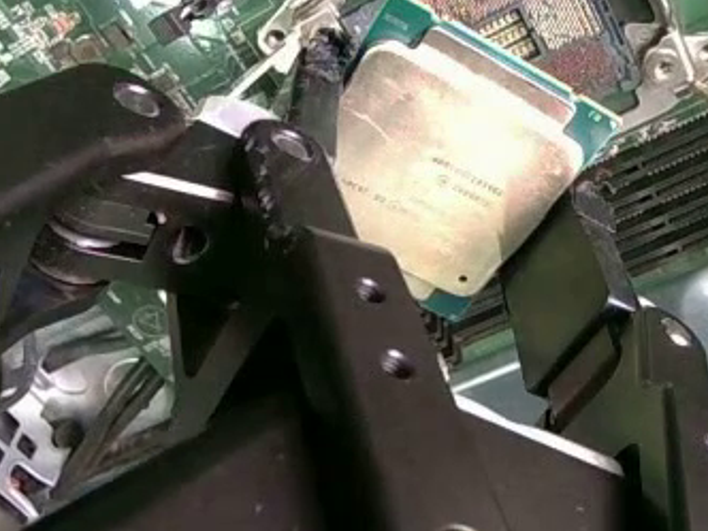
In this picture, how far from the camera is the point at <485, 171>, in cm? Around 14 cm
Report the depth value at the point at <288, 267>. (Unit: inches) Around 4 in
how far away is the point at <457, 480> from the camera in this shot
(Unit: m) Around 0.07 m
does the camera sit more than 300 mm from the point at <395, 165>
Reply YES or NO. NO
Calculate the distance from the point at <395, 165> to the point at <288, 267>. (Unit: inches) Around 2 in
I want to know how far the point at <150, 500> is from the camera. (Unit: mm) Around 67 mm
